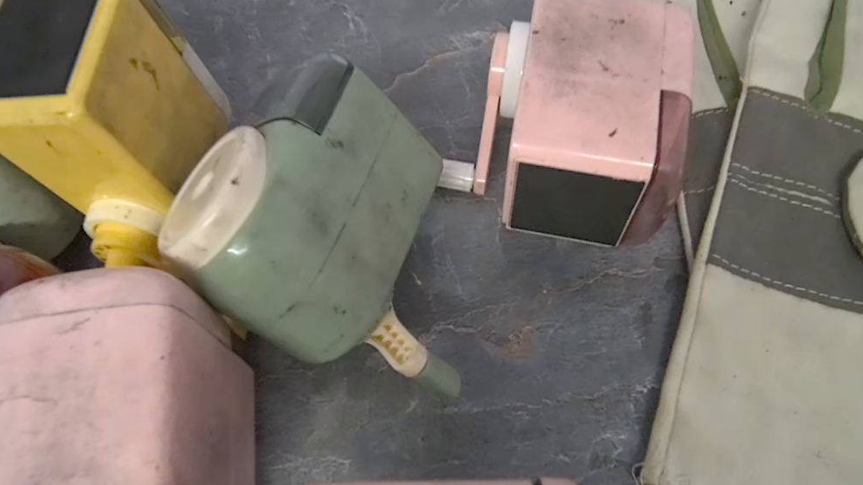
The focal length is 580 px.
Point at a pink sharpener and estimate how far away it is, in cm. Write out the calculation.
Pixel: (590, 70)
Endpoints: (485, 102), (687, 130)
Size in the image = sqrt((687 - 485)^2 + (130 - 102)^2) = 204 px
True size: about 8.0 cm
Distance from the camera = focal length * true size / size in the image = 580 * 8.0 / 204 = 22.7 cm
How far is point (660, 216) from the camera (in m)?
0.218
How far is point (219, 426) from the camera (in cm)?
17.9
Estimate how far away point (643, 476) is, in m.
0.207
